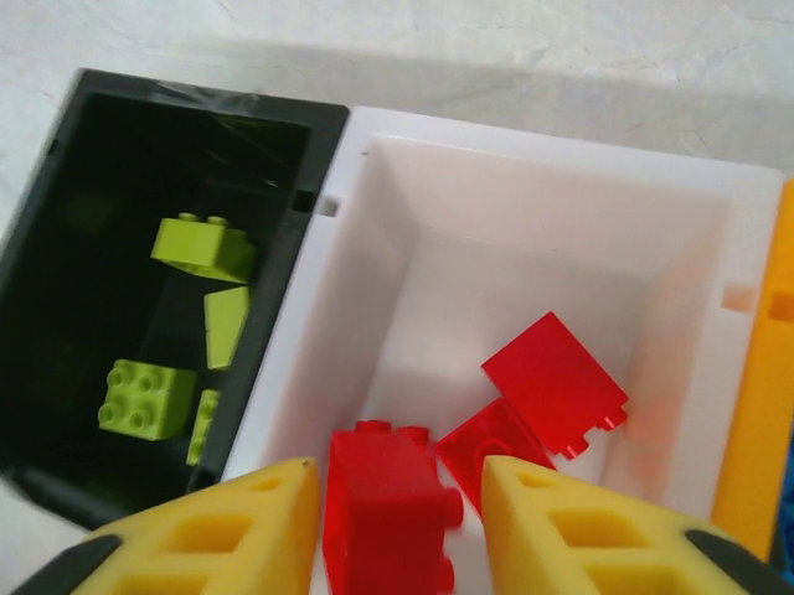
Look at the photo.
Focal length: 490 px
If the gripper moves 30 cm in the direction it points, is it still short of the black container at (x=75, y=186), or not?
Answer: No
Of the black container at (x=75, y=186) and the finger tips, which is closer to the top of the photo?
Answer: The black container at (x=75, y=186)
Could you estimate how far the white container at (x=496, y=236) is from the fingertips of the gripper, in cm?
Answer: Approximately 12.9 cm
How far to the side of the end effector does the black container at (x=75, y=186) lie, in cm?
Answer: 12.8 cm left
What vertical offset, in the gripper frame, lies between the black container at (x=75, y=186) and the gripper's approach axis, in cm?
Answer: 2.8 cm up
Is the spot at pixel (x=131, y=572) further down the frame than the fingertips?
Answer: Yes
